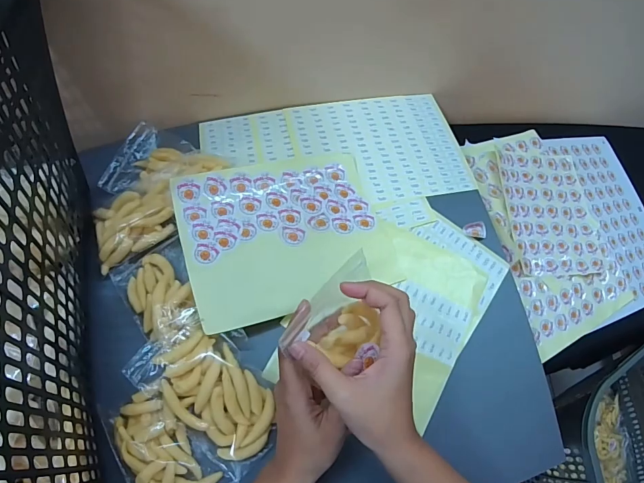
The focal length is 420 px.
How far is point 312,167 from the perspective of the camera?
46.9 cm

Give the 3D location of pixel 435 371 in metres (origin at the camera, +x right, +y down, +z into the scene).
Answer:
(0.114, 0.128, 0.390)

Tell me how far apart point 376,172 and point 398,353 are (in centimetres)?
26.6

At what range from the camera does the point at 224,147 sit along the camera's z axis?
1.625 ft

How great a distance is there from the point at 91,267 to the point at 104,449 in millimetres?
196

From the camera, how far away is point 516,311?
1.382 ft

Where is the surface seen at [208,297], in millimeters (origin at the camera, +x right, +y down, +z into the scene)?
(-106, 51, 375)

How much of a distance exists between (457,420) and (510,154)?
0.431 meters

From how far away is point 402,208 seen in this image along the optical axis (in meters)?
0.469

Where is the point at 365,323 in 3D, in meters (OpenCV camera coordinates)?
(0.036, 0.067, 0.336)

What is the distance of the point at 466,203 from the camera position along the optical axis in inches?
18.90

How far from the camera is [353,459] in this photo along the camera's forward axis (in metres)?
0.347

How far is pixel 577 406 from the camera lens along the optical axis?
58.8cm

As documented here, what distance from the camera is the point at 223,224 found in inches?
16.30

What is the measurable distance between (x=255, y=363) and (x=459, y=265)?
240mm

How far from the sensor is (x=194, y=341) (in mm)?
355

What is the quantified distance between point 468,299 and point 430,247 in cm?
7.2
